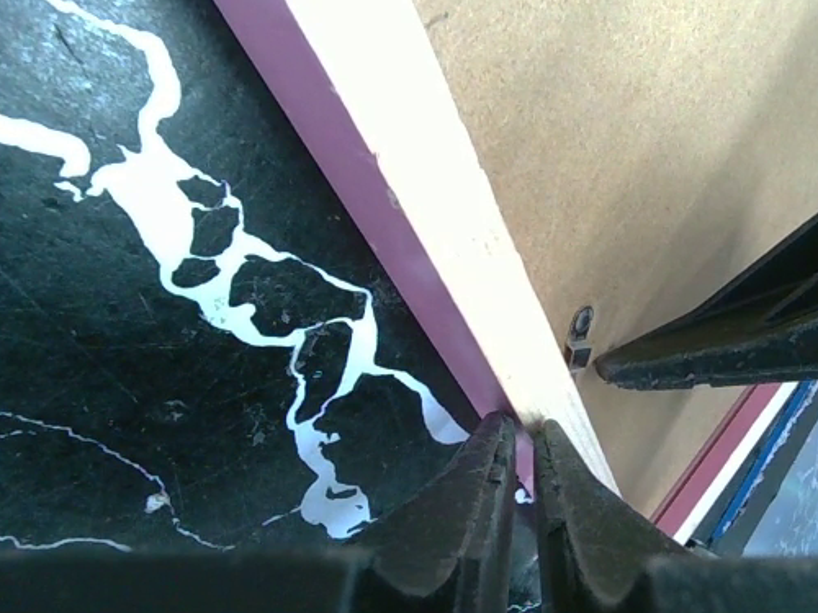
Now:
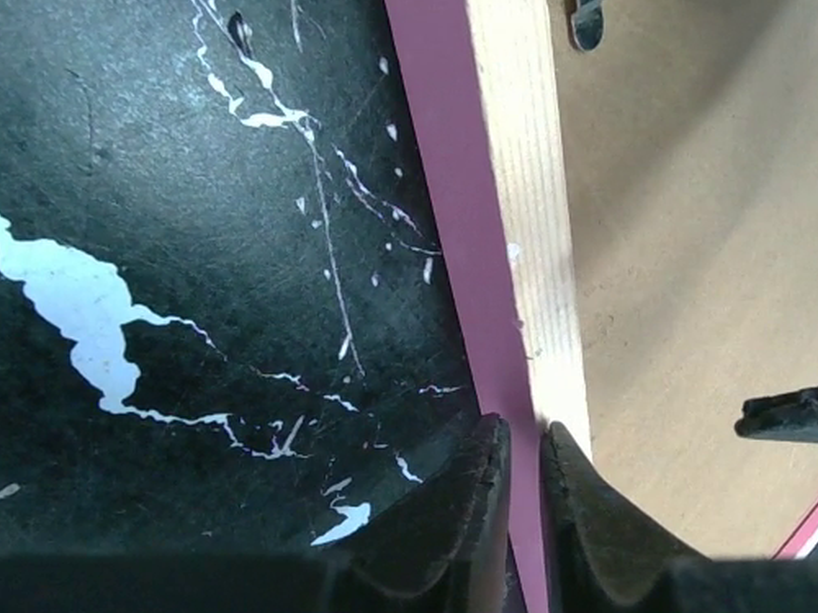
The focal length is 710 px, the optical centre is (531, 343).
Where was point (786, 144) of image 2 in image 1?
out of view
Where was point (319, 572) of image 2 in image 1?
on the gripper
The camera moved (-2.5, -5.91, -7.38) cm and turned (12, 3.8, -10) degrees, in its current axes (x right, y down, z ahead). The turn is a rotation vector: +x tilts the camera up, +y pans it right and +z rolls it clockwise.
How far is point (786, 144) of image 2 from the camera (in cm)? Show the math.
Same point in image 1: out of view, so can't triangulate
Depth by eye ≈ 20.5 cm
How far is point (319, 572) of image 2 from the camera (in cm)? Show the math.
Same point in image 1: it moves with the camera, so can't triangulate
Depth by eye ≈ 3.5 cm
